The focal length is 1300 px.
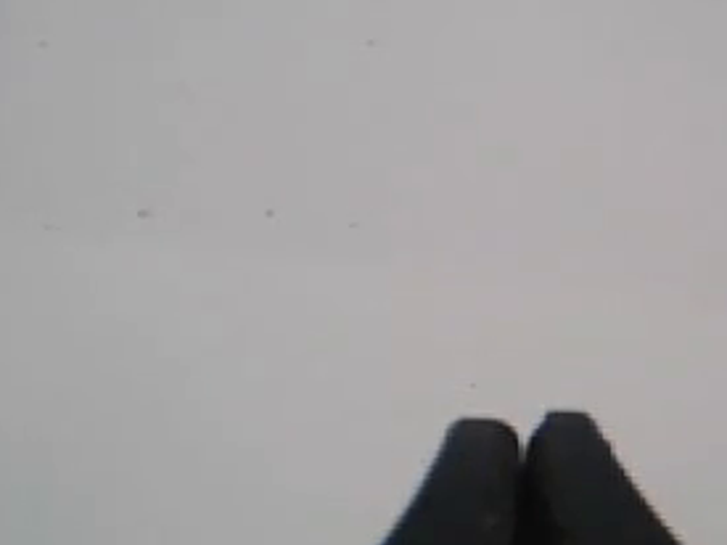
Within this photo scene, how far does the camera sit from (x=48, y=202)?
0.464 metres

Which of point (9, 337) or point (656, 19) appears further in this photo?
point (656, 19)

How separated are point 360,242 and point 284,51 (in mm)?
141

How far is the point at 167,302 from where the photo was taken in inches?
16.63

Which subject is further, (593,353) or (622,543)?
(593,353)

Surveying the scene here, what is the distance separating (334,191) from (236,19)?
140 millimetres

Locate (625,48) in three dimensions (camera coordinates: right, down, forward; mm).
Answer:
(117, -100, 570)

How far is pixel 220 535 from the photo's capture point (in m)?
0.348

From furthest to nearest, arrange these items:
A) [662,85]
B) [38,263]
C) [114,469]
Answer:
[662,85]
[38,263]
[114,469]

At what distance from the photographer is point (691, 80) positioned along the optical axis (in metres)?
0.547

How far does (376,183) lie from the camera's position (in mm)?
479

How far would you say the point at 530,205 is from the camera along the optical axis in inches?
18.51

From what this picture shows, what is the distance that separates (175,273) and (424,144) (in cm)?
11.8

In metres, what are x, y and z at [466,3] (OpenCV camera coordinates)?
(0.048, -0.125, 0.601)

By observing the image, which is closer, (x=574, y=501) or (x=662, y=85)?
(x=574, y=501)

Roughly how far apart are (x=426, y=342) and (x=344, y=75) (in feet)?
0.563

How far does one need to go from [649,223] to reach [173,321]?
0.171 meters

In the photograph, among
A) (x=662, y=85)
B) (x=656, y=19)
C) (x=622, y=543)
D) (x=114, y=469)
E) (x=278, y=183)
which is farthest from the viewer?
(x=656, y=19)

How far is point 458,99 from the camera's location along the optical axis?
1.737 feet

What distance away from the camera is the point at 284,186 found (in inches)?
18.75

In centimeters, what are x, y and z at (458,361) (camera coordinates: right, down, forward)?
(2.9, 2.7, 40.1)

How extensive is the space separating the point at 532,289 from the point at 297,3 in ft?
0.734

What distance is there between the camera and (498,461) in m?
0.105
